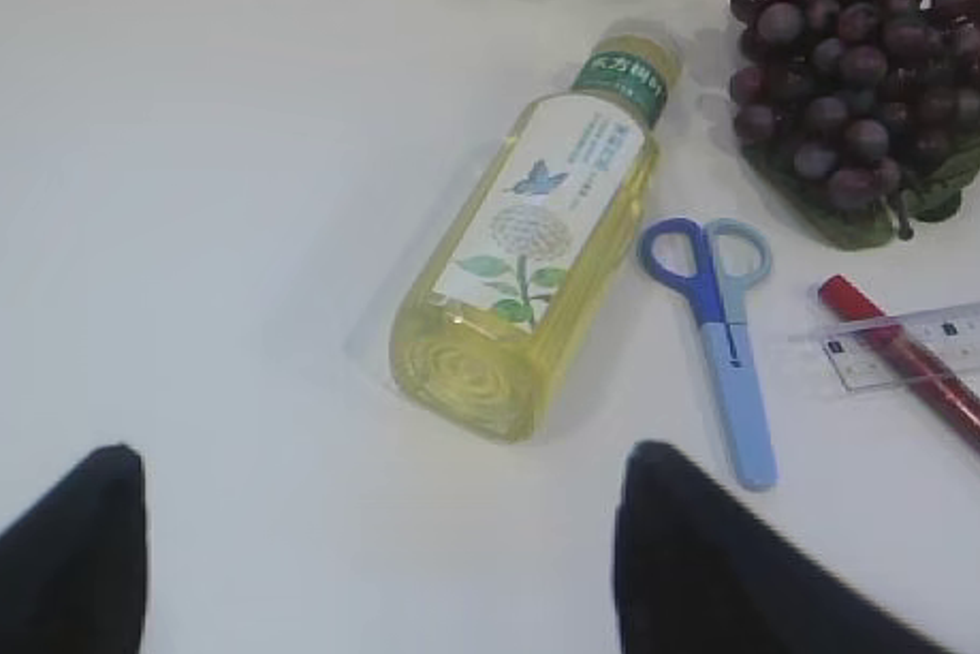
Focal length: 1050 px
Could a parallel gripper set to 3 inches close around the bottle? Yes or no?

yes

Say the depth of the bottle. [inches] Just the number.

14.5

